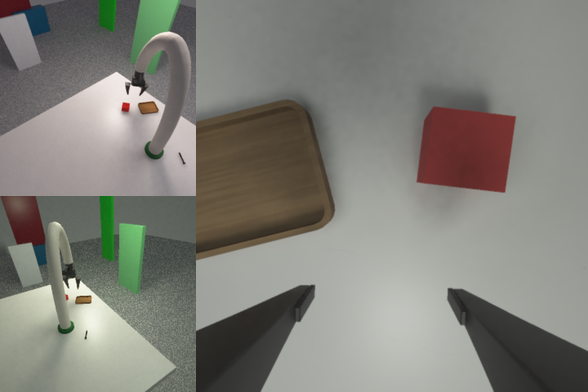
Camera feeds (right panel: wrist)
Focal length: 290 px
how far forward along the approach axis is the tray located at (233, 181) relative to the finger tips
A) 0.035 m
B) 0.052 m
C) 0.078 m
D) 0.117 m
B
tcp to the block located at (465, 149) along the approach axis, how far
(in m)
0.018 m
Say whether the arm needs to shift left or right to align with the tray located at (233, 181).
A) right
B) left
B
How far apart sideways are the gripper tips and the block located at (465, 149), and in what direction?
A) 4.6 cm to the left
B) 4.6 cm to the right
B
